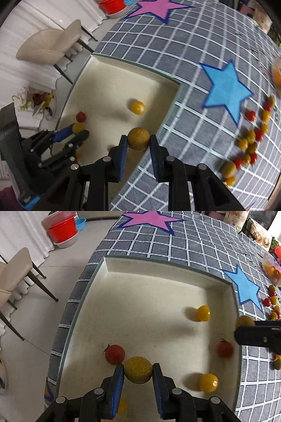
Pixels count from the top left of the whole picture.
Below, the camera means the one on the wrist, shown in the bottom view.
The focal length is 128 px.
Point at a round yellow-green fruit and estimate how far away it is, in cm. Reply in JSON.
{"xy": [138, 370], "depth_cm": 10.5}
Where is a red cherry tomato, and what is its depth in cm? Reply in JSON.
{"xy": [115, 354], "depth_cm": 13.0}
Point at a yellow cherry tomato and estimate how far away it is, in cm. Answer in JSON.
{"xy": [208, 382], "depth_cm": 12.0}
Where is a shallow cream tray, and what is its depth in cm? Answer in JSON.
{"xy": [166, 270], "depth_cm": 16.7}
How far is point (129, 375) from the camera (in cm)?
10.5
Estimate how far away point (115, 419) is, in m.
0.124
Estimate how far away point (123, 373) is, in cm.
10.8
